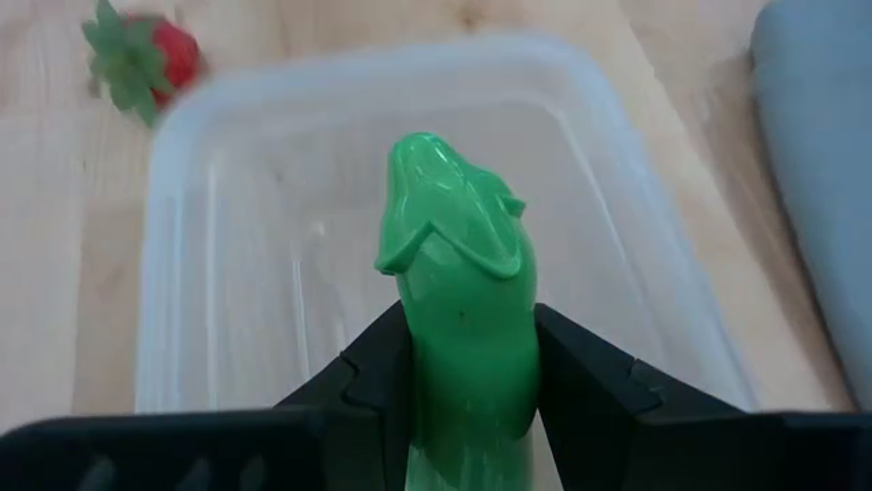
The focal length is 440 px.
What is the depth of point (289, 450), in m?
0.035
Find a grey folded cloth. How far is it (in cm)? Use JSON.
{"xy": [816, 205], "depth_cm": 15.5}
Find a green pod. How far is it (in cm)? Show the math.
Location: (455, 259)
Edges: (405, 313), (534, 309)
Apparent span = sqrt((534 - 405)^2 + (313 - 309)^2) = 129 px
True span: about 2.6 cm
Distance from the camera = focal length * true span / apparent span = 440 * 2.6 / 129 = 8.9 cm
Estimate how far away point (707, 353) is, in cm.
14.7
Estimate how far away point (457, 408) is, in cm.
8.6
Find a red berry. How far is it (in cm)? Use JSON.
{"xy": [157, 57], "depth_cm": 16.6}
